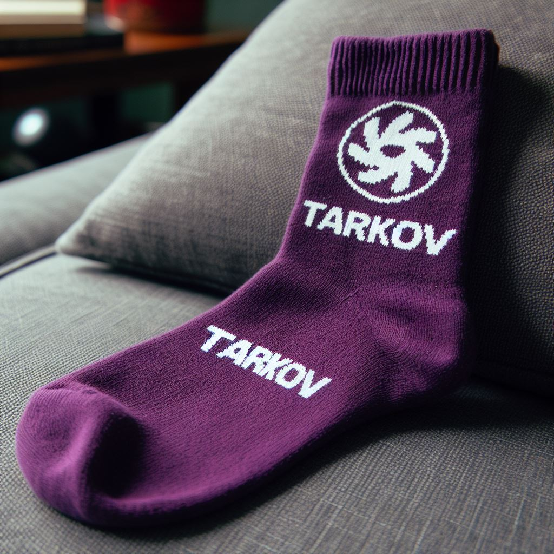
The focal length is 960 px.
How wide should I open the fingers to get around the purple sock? 9.9 centimeters
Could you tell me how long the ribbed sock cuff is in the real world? 8.7 centimeters
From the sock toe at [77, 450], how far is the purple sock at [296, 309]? 14.4 centimeters
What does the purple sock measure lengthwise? 30.5 centimeters
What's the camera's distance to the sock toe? 40.3 centimeters
